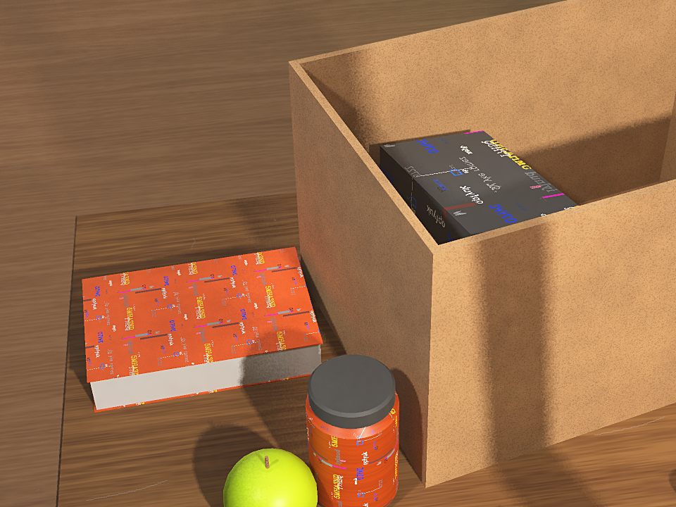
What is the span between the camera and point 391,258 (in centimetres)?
75.8

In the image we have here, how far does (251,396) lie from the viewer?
897 millimetres

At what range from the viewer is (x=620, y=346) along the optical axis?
2.654ft

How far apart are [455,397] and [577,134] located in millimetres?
356

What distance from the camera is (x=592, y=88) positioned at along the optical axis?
999mm

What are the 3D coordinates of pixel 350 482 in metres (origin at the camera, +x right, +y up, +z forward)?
(0.008, -0.157, 0.770)

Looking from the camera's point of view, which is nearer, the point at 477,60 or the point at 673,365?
the point at 673,365

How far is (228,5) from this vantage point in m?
2.794

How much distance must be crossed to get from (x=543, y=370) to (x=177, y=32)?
6.771ft

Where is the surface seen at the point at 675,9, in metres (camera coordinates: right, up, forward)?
(0.295, 0.214, 0.982)

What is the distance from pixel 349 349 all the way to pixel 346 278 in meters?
0.074

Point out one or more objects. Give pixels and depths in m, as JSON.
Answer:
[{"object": "jar", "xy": [353, 432], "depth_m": 0.743}]

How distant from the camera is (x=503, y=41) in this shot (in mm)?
931

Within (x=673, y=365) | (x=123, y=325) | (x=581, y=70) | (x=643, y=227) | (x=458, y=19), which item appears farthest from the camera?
(x=458, y=19)

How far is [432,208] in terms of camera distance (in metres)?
0.838

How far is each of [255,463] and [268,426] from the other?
0.106 metres

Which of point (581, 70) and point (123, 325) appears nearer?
point (123, 325)

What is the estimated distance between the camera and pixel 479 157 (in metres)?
0.898
